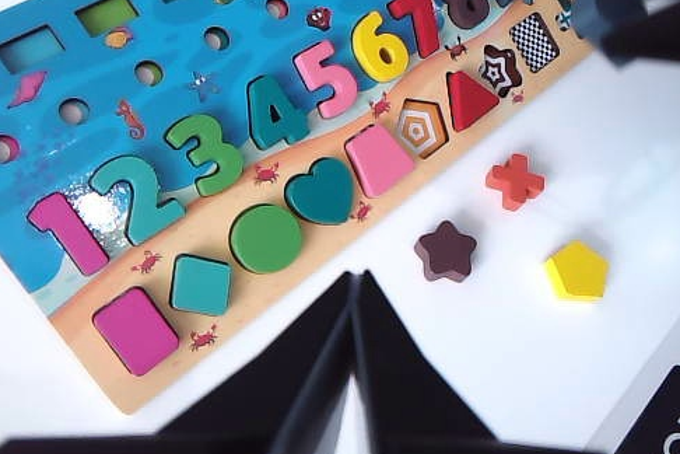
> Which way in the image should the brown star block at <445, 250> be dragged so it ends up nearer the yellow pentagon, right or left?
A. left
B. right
B
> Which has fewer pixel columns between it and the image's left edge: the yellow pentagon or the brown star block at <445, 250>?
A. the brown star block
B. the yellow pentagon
A
